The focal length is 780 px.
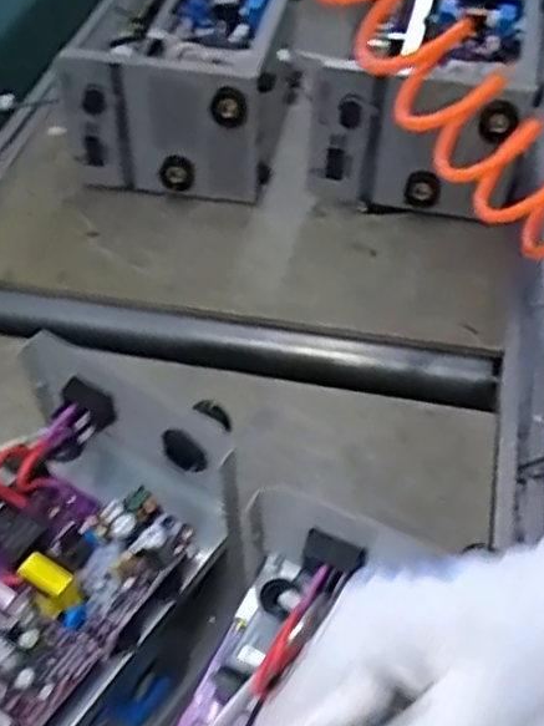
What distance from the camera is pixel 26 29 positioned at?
1.518m

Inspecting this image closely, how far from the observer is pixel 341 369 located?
78.5cm

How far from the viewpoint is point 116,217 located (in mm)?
898

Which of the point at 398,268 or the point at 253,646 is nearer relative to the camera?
the point at 253,646

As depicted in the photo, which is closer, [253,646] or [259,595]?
[253,646]

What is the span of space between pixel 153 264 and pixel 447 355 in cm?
32.0

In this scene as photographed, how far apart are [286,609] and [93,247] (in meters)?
0.562

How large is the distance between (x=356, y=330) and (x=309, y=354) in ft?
0.173

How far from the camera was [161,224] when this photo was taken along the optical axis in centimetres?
87.9

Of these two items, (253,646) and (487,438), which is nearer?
(253,646)

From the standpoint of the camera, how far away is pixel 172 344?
2.633ft

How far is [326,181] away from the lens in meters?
0.884

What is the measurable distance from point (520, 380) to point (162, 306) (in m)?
0.360

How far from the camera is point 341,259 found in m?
0.851

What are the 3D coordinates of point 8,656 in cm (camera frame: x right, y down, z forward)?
(-13.1, 14.5, 37.2)

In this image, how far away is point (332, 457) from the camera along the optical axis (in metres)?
0.665

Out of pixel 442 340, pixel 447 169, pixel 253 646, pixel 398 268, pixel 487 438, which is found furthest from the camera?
pixel 398 268

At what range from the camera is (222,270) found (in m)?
0.806

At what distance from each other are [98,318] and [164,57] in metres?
0.281

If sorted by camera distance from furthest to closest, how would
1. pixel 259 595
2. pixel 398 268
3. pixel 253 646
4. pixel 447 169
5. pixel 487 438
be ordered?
pixel 398 268 > pixel 487 438 > pixel 447 169 > pixel 259 595 > pixel 253 646

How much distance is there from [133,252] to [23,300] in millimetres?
129

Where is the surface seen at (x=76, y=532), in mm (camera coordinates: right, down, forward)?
(-107, 92, 417)

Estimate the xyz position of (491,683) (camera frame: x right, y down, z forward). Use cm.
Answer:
(6.2, 9.0, 21.3)
